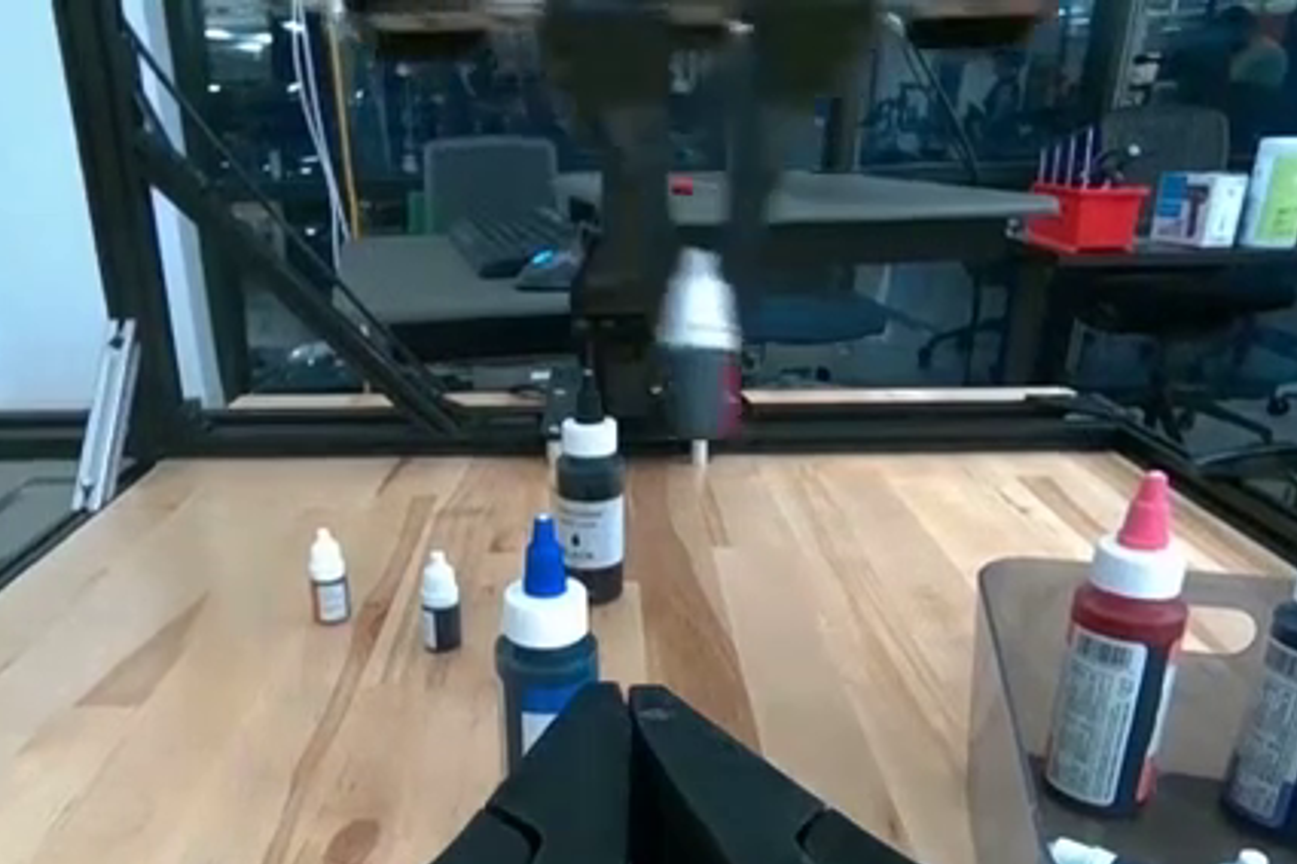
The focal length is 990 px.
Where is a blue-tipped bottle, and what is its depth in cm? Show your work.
Pixel: (544, 645)
Endpoints: (497, 645), (594, 636)
Span in pixels = sqrt((594 - 497)^2 + (645 - 636)^2) = 97 px
Physical span ≈ 3.2 cm
Depth = focal length * physical span / span in pixels = 990 * 3.2 / 97 = 32.7 cm
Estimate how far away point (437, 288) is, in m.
1.131
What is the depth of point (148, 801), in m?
0.382
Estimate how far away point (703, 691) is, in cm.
44.4
